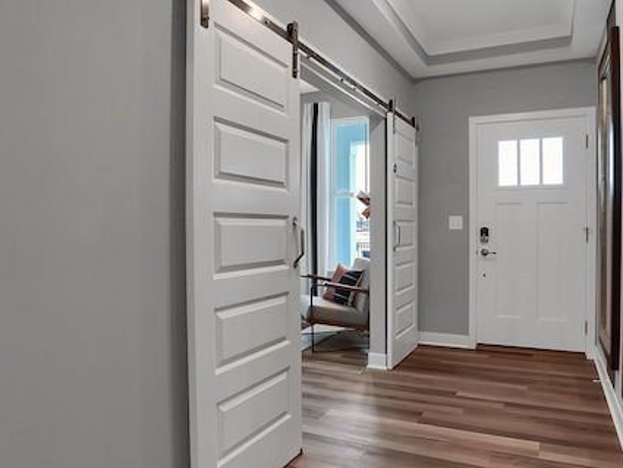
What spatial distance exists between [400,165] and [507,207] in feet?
3.86

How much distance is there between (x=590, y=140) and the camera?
4.02 metres

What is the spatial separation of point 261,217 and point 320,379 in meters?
1.98

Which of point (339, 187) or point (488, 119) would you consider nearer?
point (488, 119)

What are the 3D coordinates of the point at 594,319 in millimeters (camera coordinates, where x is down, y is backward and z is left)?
(717, -3998, -2387)

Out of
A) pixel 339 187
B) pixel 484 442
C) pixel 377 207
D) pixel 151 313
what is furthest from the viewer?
pixel 339 187

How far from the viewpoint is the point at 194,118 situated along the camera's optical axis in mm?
1766

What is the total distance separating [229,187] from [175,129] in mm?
289

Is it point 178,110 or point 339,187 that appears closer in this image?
point 178,110

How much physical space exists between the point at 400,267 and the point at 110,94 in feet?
9.72

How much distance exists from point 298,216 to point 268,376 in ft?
2.50

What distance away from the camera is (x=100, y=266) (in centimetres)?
151

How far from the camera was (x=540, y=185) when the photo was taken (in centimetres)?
429

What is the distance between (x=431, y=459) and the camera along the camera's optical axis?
7.72ft

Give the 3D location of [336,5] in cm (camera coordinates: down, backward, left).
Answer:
(-143, -304, -16)

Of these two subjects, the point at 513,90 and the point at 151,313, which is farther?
the point at 513,90

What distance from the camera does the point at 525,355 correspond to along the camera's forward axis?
4.20 metres

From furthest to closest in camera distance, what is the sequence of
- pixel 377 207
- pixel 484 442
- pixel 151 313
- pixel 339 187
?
pixel 339 187
pixel 377 207
pixel 484 442
pixel 151 313

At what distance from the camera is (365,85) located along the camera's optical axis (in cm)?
346

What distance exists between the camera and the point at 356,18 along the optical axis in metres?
3.28

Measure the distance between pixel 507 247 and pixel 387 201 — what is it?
1390 mm

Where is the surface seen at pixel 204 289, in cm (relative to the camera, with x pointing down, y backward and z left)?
(20, -180, 38)

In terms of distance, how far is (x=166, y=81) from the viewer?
1.76 metres
